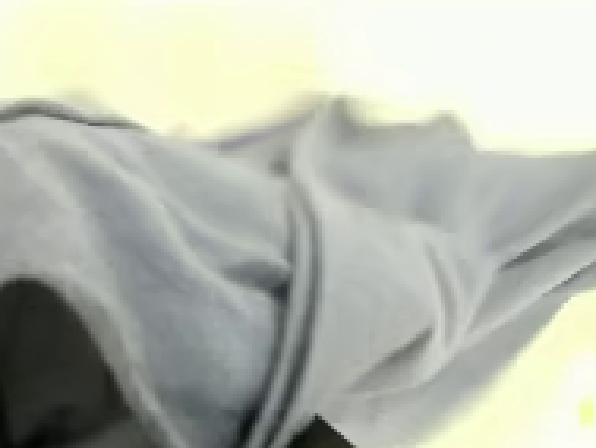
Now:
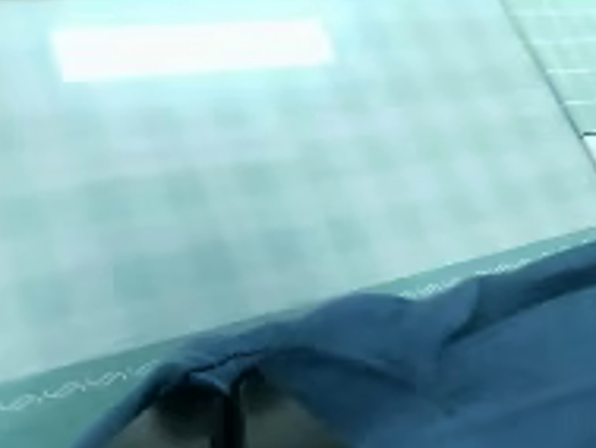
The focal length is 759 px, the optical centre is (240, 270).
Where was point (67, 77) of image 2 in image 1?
out of view
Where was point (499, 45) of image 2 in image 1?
out of view
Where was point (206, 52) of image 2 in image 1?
out of view
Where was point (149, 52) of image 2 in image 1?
out of view
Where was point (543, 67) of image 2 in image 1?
out of view
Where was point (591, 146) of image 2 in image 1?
out of view
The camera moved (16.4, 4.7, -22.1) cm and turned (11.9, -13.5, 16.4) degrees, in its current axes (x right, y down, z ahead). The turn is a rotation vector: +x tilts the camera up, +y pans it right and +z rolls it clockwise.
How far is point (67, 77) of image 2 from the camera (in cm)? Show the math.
Same point in image 1: out of view, so can't triangulate
Depth by eye ≈ 67.2 cm
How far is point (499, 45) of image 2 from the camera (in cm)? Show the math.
Same point in image 1: out of view, so can't triangulate
Depth by eye ≈ 92.4 cm
